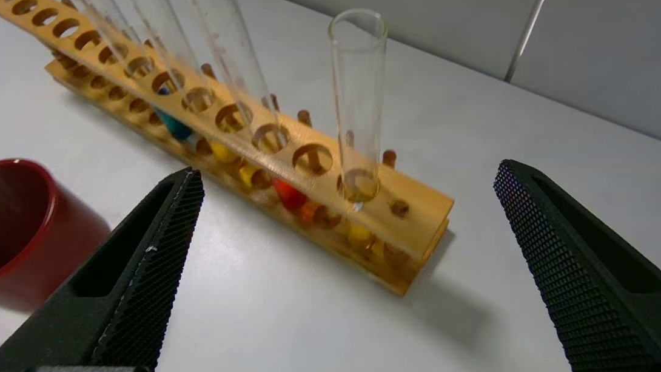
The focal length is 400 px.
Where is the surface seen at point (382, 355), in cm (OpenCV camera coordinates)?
(3.2, 10.6, 24.6)

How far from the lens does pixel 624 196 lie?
11.50 inches

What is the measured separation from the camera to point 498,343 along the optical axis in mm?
246

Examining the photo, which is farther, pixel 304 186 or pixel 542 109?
pixel 542 109

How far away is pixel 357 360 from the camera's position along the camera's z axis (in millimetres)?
246

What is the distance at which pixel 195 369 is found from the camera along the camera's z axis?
0.814 ft

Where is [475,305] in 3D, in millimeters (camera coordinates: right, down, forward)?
(95, 78, 259)

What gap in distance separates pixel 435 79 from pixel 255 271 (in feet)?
0.764

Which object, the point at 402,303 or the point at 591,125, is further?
the point at 591,125

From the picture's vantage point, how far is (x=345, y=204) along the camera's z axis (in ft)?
0.668

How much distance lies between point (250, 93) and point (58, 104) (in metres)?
0.302

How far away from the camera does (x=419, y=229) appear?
0.635 ft

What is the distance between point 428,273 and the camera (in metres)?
0.271

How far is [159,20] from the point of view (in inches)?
7.49

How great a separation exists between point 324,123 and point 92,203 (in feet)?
0.670

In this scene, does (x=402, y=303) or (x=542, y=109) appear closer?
(x=402, y=303)

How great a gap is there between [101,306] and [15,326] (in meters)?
0.274

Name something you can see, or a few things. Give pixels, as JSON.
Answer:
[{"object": "end yellow tube", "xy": [358, 90]}, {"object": "red tube", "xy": [290, 193]}]
